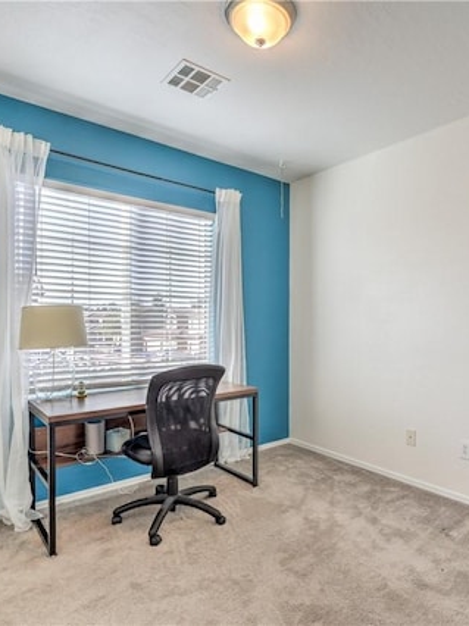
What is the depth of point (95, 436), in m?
2.675
